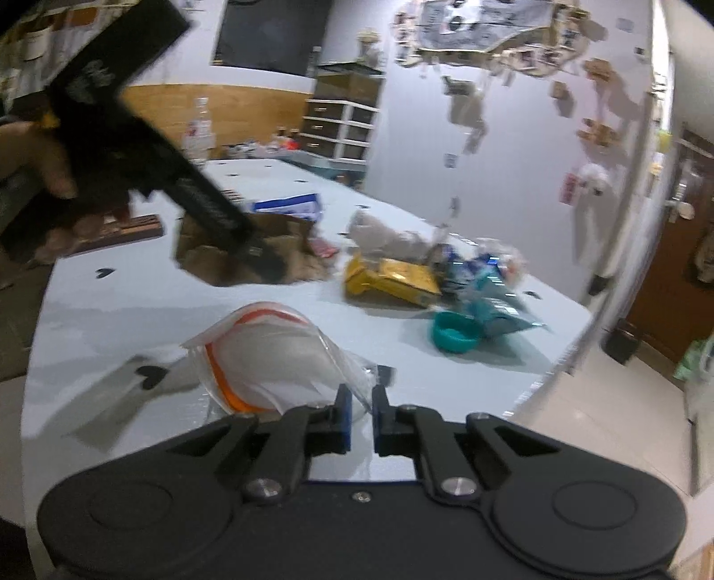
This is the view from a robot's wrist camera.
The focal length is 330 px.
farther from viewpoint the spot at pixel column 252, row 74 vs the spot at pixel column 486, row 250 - The spot at pixel column 252, row 74
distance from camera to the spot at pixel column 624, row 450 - 1149 millimetres
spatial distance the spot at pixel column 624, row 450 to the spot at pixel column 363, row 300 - 1657 millimetres
